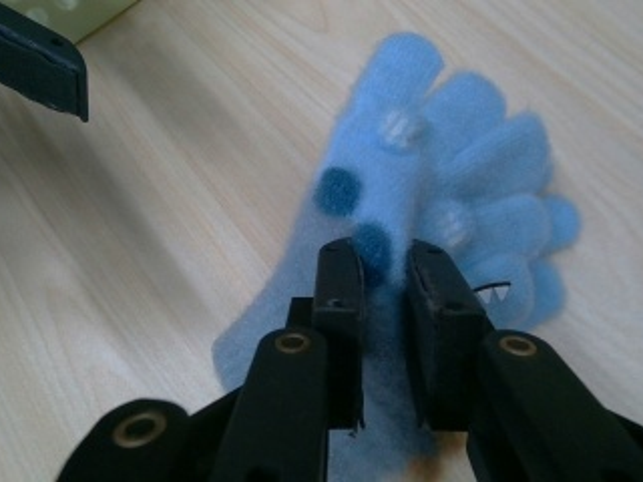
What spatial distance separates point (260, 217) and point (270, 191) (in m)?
0.01

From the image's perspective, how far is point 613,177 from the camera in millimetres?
164

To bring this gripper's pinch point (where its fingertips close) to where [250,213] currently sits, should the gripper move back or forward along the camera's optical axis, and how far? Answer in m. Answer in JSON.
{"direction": "forward", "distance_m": 0.072}

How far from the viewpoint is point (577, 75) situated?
17.7cm

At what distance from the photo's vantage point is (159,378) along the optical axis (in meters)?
0.17

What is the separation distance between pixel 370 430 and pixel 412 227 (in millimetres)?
41

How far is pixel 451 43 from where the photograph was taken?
0.19 meters

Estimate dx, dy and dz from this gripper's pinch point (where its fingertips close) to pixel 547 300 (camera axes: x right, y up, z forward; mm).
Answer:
(68, -14, 39)

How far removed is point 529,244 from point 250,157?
4.74 inches

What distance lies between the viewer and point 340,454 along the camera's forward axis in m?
0.09

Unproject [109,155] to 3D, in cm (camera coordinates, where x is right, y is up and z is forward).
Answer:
(-9.7, 3.9, 20.3)

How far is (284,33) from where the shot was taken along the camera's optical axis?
0.678ft

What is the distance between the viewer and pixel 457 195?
99mm

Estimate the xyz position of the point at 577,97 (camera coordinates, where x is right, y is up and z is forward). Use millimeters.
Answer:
(105, 59, 175)

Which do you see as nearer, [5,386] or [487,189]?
[487,189]

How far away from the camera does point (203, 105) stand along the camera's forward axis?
7.97 inches

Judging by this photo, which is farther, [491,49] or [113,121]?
[113,121]

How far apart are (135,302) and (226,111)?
92 millimetres

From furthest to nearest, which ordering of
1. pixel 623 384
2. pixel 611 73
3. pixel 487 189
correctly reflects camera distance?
pixel 611 73 > pixel 623 384 > pixel 487 189

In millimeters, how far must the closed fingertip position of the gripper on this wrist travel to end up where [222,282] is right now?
84

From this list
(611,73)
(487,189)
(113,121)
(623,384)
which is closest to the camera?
(487,189)

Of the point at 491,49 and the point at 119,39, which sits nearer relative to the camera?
the point at 491,49

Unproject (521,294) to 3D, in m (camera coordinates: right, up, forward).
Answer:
(0.053, -0.014, 0.114)

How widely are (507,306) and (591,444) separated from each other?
2.72 inches

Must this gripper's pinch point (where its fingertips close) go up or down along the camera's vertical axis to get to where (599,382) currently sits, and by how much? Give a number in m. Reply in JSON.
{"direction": "down", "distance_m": 0.042}

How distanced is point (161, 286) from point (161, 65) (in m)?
0.11

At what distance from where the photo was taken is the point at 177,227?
7.37 inches
